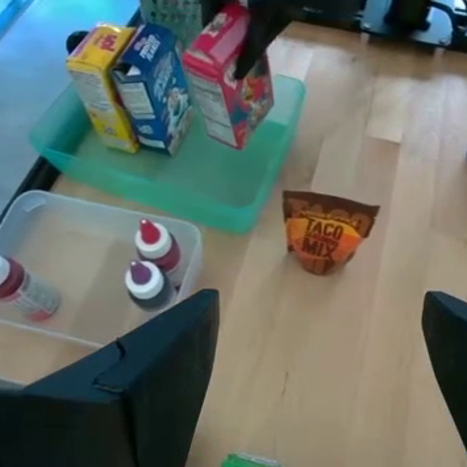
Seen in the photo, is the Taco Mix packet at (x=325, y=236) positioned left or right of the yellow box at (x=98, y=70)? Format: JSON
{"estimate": "right"}
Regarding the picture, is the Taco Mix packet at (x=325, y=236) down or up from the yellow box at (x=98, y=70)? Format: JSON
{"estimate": "down"}
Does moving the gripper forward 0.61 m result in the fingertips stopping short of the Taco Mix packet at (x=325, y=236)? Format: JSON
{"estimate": false}
